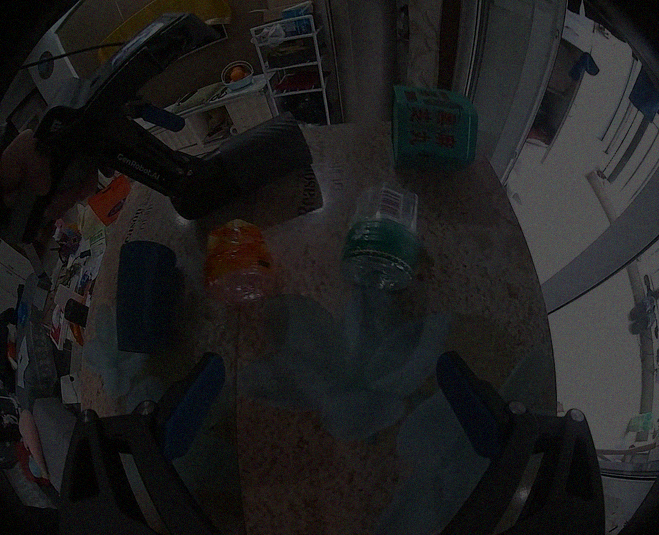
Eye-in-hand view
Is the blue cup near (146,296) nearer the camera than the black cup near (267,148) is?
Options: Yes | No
Yes
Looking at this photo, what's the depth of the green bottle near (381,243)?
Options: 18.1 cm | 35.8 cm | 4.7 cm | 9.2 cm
18.1 cm
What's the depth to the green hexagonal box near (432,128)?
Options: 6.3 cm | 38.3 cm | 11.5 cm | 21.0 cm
21.0 cm
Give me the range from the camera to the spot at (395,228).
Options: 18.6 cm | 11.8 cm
18.6 cm
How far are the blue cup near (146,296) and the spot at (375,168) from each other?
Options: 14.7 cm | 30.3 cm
30.3 cm
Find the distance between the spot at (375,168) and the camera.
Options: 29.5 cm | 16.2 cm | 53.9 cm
29.5 cm
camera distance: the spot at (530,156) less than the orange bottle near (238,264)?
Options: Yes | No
No
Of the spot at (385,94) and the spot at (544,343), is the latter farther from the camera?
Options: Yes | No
No
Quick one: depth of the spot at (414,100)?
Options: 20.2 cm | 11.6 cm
20.2 cm
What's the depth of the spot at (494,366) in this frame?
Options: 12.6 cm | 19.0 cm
19.0 cm
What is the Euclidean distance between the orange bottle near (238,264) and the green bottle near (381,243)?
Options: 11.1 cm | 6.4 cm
11.1 cm
